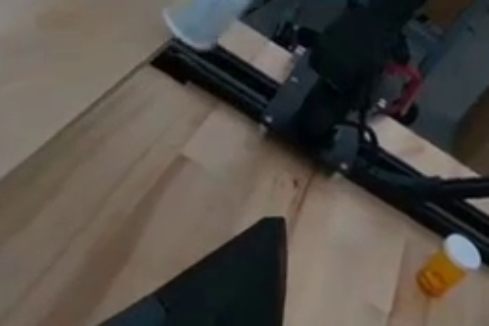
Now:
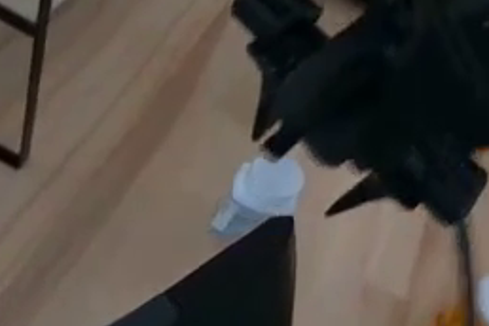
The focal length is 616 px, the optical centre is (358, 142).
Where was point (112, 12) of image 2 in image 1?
[51, 176]
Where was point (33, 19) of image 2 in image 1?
out of view
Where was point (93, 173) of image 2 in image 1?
out of view
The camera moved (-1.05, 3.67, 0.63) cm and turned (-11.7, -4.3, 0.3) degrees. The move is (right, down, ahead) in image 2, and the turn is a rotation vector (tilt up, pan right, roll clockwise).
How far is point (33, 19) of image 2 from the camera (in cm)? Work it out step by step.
Match in image 1: out of view, so can't triangulate
Depth by eye ≈ 33.7 cm
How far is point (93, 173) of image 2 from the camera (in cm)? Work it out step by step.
Match in image 1: out of view, so can't triangulate
Depth by eye ≈ 46.6 cm
